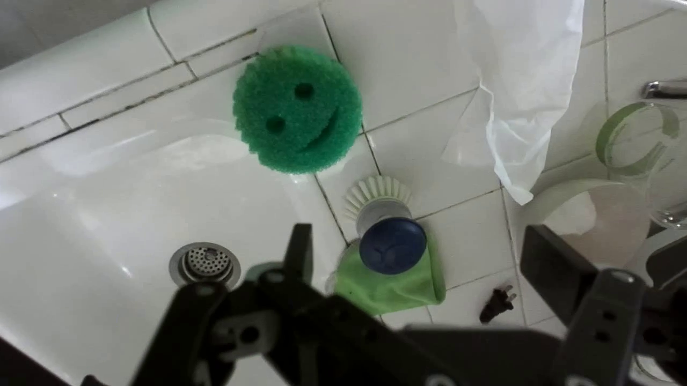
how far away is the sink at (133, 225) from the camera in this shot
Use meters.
~0.591 meters
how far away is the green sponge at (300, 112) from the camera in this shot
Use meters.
~0.298 meters
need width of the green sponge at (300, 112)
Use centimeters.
~9.5 centimeters
